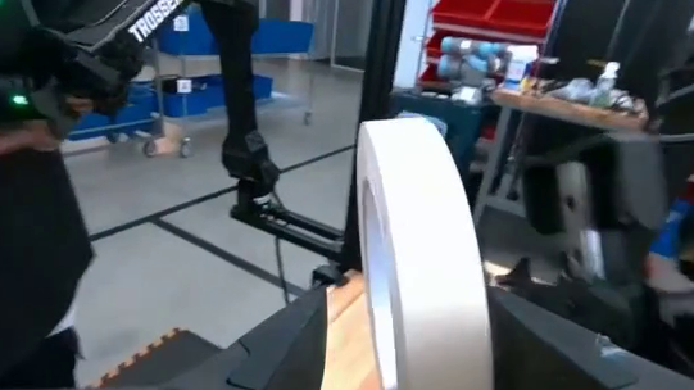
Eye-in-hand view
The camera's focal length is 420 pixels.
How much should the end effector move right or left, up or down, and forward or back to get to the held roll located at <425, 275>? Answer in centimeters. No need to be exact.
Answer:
0 centimetres right, 2 centimetres up and 2 centimetres back.
